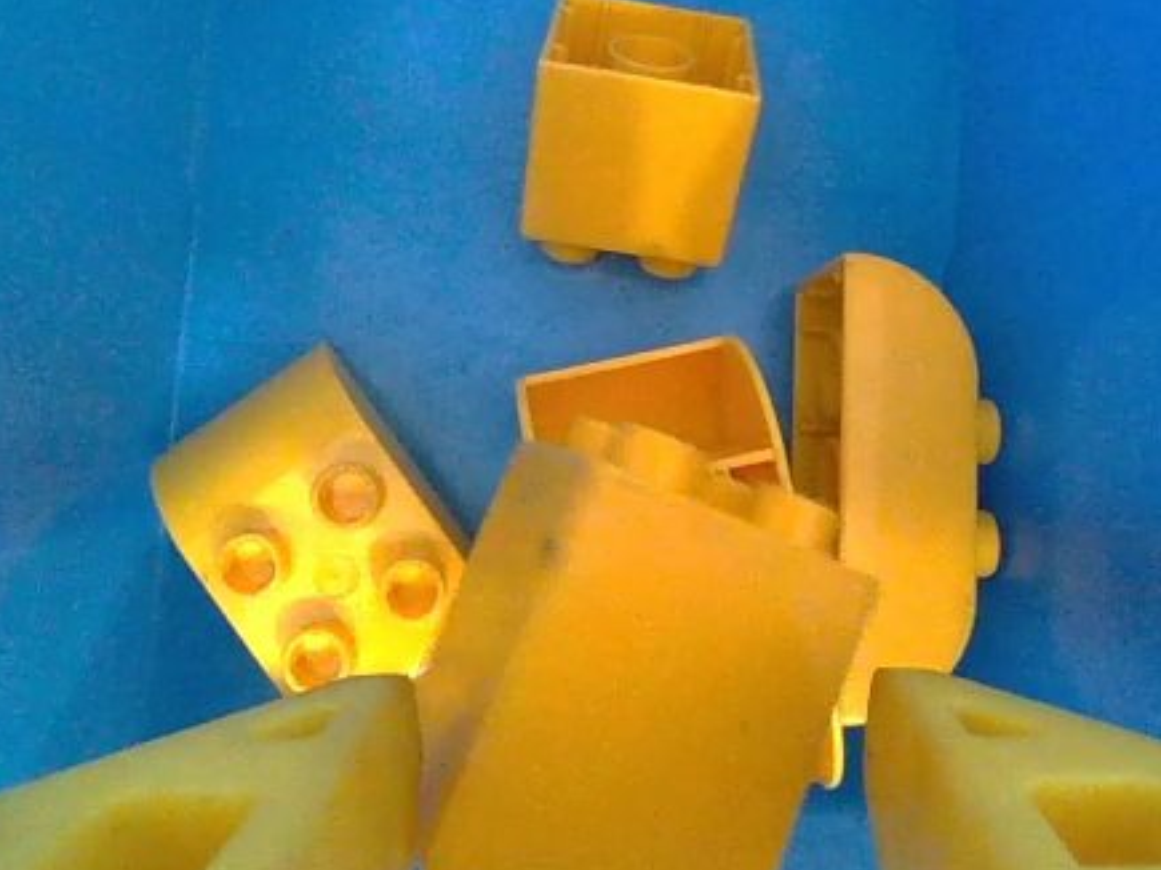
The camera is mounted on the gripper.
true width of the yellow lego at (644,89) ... 3 centimeters.
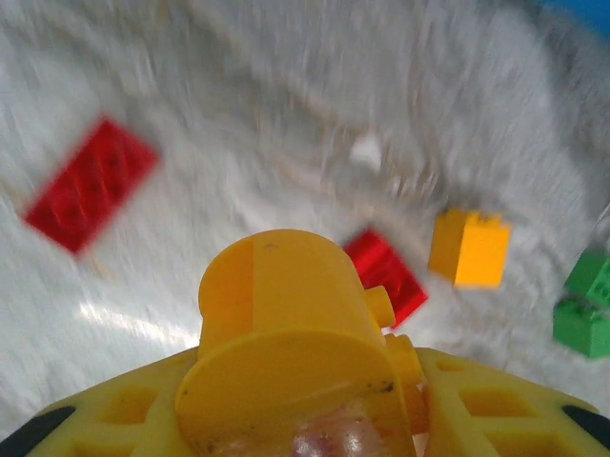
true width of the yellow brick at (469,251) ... 4 centimeters.
